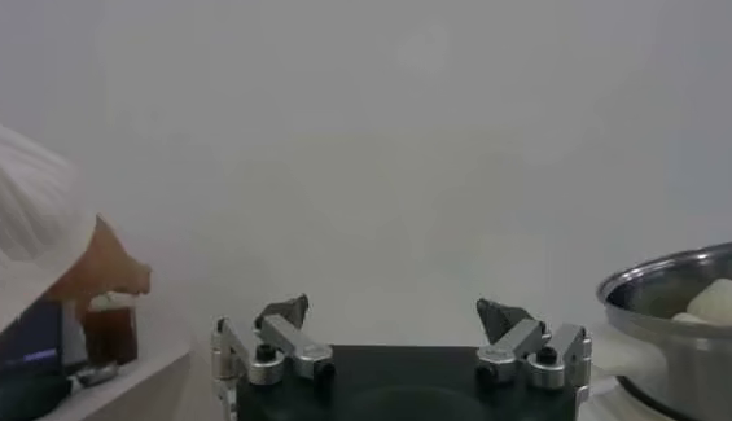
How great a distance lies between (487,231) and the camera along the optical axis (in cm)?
68.4

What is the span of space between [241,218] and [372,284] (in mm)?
252

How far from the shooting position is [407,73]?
0.692m

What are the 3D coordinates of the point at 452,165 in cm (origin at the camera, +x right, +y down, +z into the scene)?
(14.1, -7.4, 68.8)

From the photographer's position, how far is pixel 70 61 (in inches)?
30.22

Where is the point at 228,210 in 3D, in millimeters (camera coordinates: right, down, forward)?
(-237, 0, 744)

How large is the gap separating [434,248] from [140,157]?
0.540 m

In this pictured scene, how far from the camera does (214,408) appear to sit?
768 millimetres

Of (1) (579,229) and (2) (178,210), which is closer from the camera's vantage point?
(1) (579,229)

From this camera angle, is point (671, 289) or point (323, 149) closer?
point (671, 289)

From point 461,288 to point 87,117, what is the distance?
0.725m

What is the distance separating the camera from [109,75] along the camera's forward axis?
761 millimetres

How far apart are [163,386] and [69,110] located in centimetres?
52.5

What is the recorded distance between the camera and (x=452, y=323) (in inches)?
27.40

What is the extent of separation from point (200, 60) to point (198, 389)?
578 millimetres

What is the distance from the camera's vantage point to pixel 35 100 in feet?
2.563

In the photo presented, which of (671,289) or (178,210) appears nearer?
(671,289)

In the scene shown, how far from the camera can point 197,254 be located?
0.756 meters

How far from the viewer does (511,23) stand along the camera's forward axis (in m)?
0.666

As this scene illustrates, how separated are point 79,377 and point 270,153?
1.367ft

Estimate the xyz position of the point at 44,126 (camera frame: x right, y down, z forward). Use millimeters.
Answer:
(-586, -154, 783)
